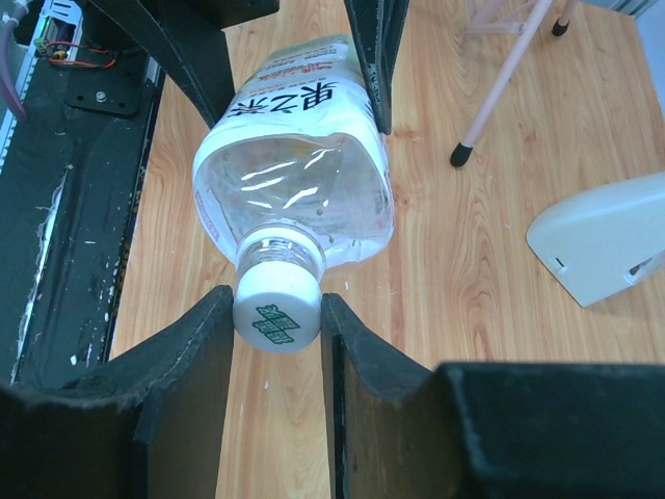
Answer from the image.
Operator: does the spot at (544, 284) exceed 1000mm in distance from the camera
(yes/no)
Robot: No
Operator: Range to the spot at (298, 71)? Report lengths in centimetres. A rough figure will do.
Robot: 22cm
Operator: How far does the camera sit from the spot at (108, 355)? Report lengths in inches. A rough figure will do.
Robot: 15in
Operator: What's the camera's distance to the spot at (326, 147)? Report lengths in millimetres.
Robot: 174mm
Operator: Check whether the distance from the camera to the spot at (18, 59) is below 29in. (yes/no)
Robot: Yes
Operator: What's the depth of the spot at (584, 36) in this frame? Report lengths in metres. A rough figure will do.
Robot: 0.72m
